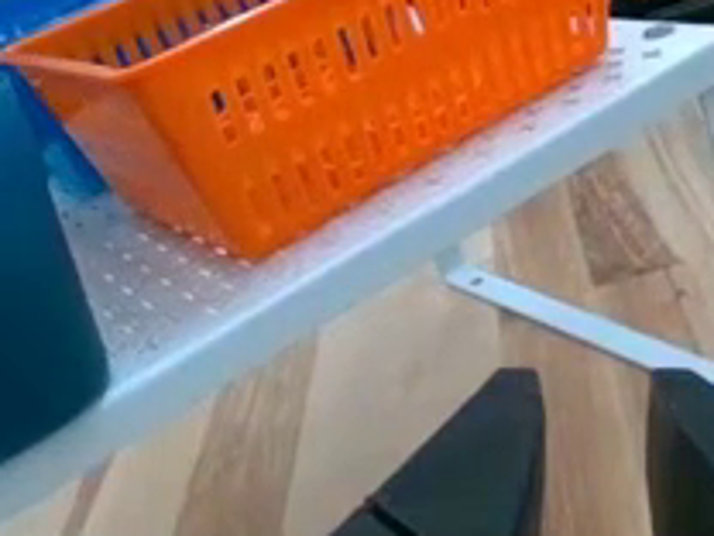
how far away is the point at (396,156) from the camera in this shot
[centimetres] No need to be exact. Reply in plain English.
The depth of the point at (396,156) is 29 centimetres.
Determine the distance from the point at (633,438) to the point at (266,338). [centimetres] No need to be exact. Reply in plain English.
The real-world distance between the point at (633,438) and the point at (266,338) is approximately 18 centimetres.
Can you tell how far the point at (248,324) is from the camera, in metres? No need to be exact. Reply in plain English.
The camera sees the point at (248,324) at a depth of 0.25 metres.
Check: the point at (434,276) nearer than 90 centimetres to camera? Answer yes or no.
Yes
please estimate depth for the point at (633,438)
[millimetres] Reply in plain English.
The point at (633,438) is at a depth of 388 millimetres.
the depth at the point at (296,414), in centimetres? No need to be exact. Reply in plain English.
The z-distance from the camera to the point at (296,414) is 48 centimetres.
